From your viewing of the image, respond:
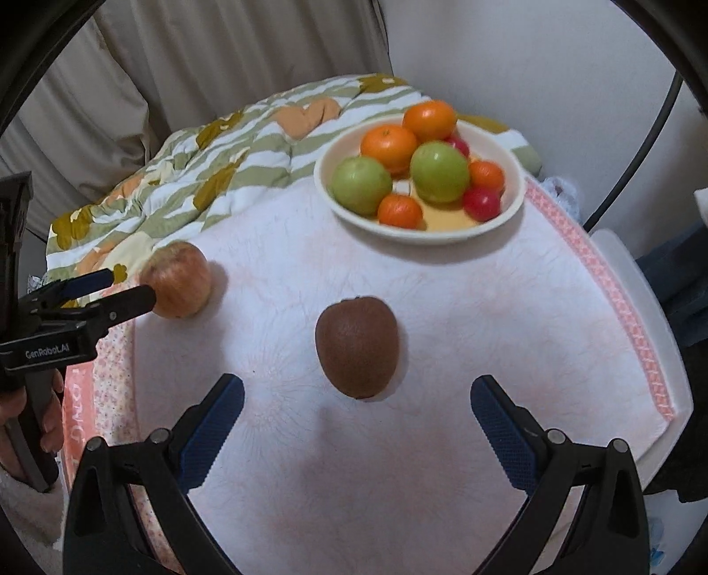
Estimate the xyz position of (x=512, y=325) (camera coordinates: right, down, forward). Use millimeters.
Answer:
(118, 18, 178)

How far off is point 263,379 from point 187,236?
0.56 meters

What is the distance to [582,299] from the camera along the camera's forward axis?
0.17 m

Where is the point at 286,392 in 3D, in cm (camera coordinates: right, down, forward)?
(-5.0, 6.5, 18.5)

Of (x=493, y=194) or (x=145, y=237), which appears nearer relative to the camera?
(x=493, y=194)

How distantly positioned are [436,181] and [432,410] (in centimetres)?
17.4

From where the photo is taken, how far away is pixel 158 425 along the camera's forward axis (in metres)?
0.18

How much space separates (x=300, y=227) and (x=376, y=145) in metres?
0.11

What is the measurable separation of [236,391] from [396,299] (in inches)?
5.31

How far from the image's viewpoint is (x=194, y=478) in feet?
0.20

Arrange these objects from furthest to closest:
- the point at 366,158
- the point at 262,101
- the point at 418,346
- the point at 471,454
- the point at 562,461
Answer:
1. the point at 262,101
2. the point at 366,158
3. the point at 418,346
4. the point at 471,454
5. the point at 562,461

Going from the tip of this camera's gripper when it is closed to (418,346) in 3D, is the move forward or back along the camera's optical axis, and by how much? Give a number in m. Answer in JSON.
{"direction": "forward", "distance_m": 0.055}

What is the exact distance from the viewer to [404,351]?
185 mm

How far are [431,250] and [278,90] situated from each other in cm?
132.0

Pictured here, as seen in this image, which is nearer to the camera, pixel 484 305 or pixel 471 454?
pixel 471 454

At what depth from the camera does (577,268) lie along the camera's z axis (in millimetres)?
182

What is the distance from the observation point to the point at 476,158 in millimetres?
252

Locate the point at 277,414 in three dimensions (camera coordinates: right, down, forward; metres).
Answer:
(-0.055, 0.080, 0.178)

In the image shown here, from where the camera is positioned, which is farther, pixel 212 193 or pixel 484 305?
pixel 212 193

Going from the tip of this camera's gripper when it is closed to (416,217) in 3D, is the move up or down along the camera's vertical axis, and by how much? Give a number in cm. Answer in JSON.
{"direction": "up", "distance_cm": 10.2}

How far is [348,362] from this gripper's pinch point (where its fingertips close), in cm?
2.4

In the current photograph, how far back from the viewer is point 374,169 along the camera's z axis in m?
0.20

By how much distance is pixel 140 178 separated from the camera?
0.73 meters

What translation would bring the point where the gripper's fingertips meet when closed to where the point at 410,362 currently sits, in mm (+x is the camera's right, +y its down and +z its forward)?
(37, 4, 51)

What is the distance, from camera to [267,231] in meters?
0.26

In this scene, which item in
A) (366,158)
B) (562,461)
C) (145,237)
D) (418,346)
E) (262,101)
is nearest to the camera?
(562,461)

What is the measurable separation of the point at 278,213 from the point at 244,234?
0.04 meters
